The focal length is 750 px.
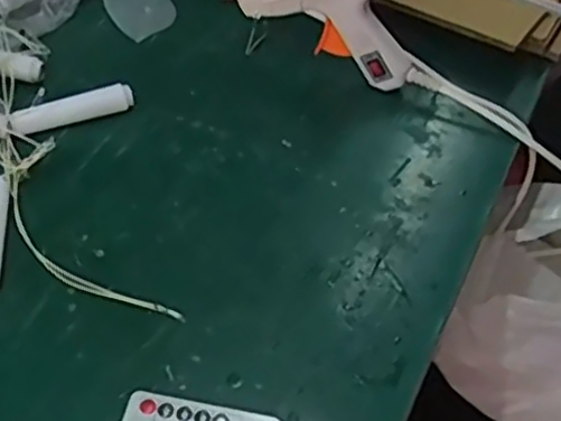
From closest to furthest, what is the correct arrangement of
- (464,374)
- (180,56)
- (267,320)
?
(267,320), (180,56), (464,374)

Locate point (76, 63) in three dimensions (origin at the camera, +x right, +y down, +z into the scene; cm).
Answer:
(-16.8, -12.2, 61.2)

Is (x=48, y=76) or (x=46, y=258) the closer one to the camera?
(x=46, y=258)

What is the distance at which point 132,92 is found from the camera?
0.564 meters

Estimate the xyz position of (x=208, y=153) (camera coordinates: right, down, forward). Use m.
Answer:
(-0.052, -0.041, 0.539)

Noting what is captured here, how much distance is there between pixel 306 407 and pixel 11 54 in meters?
0.362

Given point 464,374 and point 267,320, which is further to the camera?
point 464,374

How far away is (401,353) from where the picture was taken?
16.99 inches

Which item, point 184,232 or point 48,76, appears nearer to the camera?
point 184,232

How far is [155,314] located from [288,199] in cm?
12.6

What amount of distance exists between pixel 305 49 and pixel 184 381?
1.011 feet

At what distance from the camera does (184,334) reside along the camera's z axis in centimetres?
43.5

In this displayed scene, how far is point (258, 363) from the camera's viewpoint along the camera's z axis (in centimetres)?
42.4

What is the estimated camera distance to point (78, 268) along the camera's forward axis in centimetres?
46.2

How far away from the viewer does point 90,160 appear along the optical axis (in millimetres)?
528

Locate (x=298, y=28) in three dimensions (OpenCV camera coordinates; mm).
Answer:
(15, -151, 621)

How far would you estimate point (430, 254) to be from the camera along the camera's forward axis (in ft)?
1.581

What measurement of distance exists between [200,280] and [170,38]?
26.2 centimetres

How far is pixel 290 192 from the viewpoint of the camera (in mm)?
516

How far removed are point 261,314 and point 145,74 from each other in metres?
0.244

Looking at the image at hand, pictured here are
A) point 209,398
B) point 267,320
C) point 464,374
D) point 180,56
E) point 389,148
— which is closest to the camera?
point 209,398

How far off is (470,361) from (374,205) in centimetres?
26.1

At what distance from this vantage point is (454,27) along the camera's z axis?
61.3 centimetres
